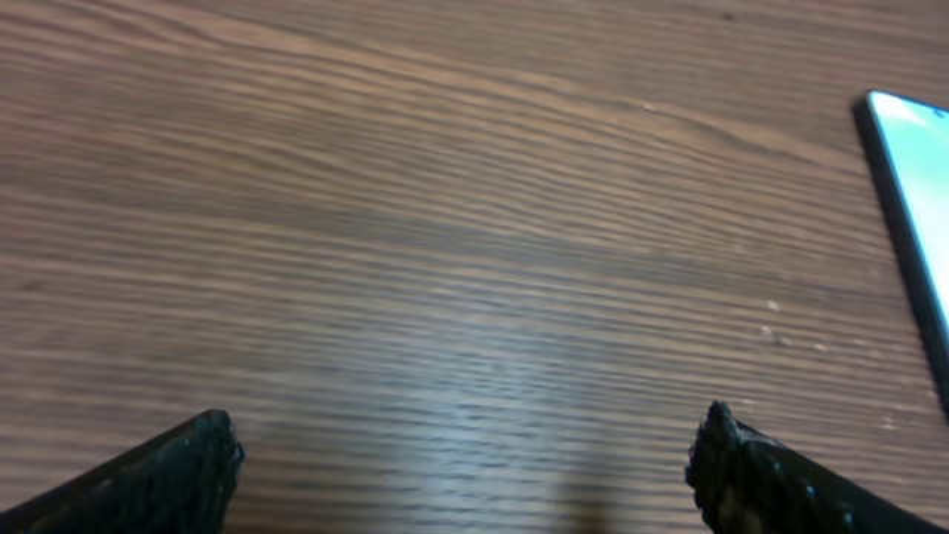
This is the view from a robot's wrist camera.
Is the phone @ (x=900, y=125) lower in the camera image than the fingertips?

no

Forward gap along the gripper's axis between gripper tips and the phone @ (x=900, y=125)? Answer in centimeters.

14.9 centimeters

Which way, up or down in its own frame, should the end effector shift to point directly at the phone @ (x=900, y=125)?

up

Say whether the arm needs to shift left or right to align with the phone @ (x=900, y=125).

right

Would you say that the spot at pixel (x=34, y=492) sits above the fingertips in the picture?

no

